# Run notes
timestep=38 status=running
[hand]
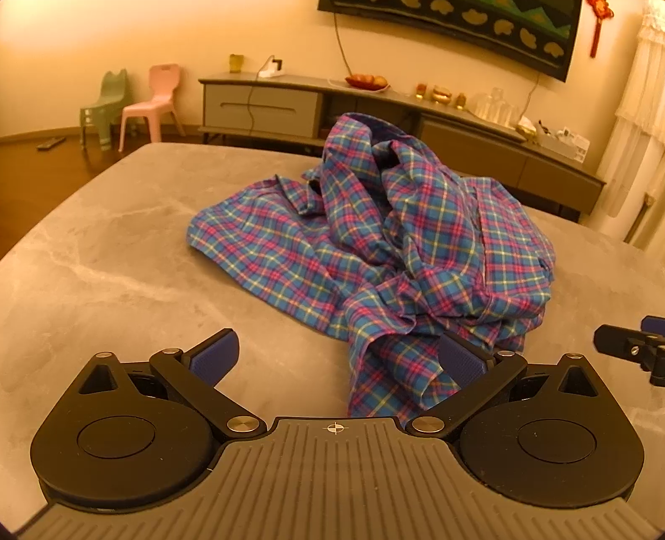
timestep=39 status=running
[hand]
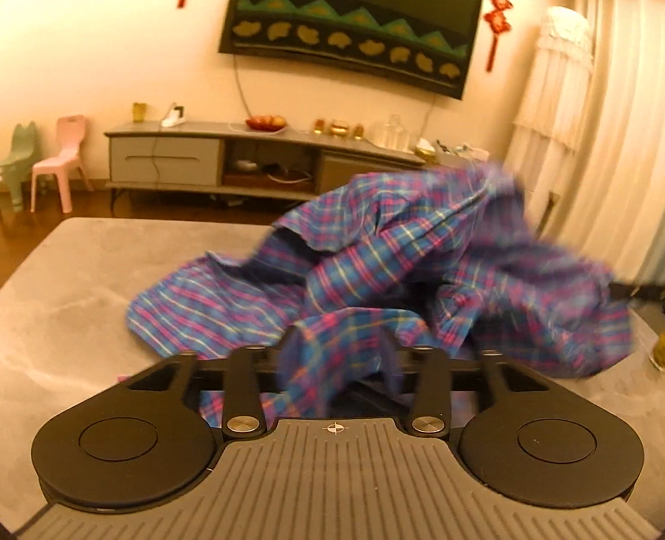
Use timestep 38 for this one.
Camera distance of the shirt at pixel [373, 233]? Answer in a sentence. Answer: The camera is 10.0 in from the shirt at pixel [373, 233].
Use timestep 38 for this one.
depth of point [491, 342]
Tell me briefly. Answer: 7.6 in.
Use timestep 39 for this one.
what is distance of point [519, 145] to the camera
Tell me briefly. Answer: Around 68.6 in.
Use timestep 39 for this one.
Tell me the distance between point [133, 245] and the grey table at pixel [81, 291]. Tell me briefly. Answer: Looks like 5.0 in.
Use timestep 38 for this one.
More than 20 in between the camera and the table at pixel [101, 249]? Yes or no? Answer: No
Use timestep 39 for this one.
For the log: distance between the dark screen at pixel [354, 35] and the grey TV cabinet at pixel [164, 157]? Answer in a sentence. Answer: I'd say 46.3 in.
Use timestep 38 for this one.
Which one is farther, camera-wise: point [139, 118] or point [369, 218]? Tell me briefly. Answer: Point [139, 118], I'd say.
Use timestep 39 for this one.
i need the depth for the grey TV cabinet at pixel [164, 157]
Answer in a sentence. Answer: Its depth is about 52.3 in.
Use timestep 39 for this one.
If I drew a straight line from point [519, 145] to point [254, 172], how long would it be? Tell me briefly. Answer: About 67.1 in, straight-line.
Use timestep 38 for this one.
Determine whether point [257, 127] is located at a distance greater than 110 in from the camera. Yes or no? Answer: No
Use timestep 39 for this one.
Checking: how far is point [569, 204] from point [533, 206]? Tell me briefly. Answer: About 12.2 in.
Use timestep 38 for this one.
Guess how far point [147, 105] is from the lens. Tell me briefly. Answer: 60.7 in from the camera.
